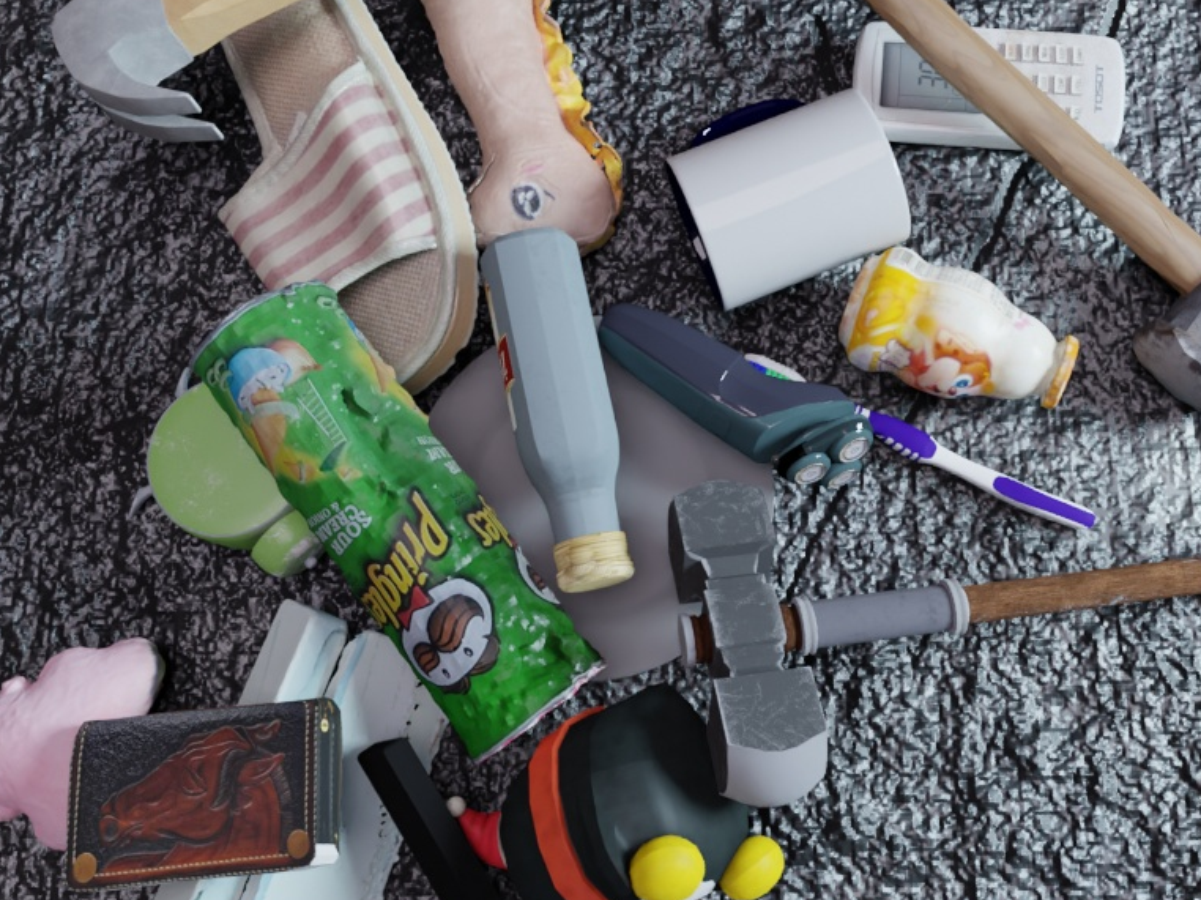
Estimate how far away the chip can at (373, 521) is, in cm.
64.4
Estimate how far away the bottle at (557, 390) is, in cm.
66.8
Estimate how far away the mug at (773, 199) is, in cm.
71.2
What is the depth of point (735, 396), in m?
0.66
